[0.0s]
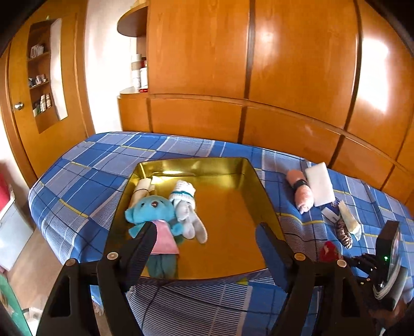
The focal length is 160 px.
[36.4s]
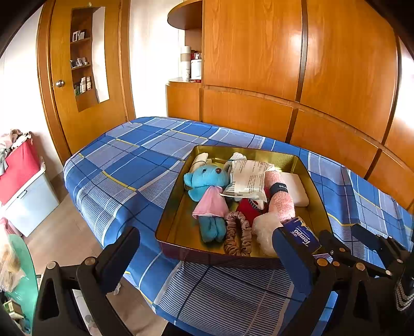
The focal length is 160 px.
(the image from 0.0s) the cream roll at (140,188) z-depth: 311mm
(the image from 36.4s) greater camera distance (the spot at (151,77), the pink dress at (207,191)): the spot at (151,77)
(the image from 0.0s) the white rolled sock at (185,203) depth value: 274mm
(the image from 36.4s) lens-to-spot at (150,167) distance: 395mm
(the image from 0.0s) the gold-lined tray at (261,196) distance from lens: 293mm
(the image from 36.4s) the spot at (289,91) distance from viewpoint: 412mm
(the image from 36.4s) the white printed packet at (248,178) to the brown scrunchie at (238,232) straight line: 92mm
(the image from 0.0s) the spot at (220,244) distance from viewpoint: 255mm
